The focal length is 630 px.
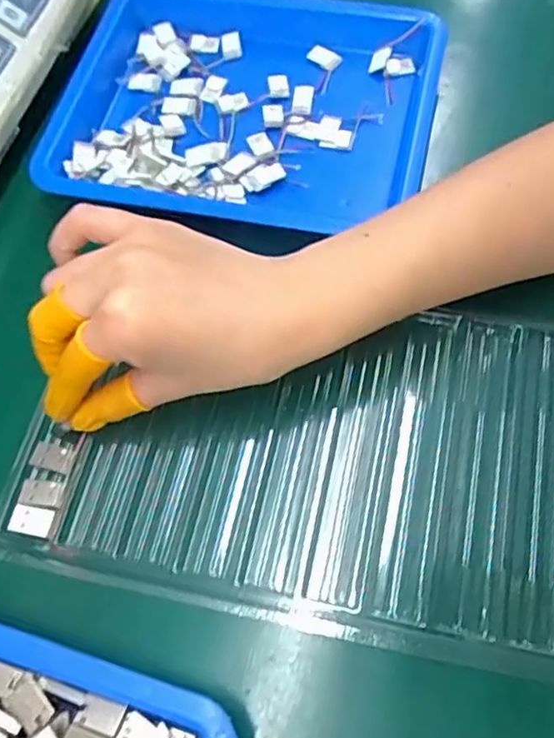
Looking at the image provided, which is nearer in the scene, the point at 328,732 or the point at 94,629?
the point at 328,732

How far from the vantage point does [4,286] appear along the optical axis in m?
0.391

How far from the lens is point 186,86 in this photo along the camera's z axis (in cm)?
40.3

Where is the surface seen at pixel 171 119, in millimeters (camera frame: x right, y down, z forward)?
(-65, -153, 392)

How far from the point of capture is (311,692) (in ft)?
0.864

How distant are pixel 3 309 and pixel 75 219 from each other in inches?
5.60

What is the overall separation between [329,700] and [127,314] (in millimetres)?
177

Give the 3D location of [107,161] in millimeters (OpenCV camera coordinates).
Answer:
(-99, -122, 377)

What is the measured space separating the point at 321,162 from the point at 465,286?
0.424ft

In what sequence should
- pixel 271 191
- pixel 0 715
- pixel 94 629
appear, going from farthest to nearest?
pixel 271 191, pixel 94 629, pixel 0 715

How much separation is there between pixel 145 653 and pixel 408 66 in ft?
1.201

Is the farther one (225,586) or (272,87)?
(272,87)

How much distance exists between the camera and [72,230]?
27.7 cm

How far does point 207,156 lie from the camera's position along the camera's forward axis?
374 millimetres

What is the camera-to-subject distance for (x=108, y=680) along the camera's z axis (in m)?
0.252

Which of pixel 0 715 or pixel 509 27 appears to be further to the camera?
pixel 509 27

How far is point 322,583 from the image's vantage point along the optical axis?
0.905 ft

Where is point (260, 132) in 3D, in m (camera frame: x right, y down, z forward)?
(-0.010, -0.143, 0.382)

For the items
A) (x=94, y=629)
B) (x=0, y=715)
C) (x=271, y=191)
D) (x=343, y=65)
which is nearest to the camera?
(x=0, y=715)

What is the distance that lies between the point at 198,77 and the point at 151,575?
304 millimetres

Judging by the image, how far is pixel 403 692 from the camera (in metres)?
0.259

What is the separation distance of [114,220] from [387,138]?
181 mm

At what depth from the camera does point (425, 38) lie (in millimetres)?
382
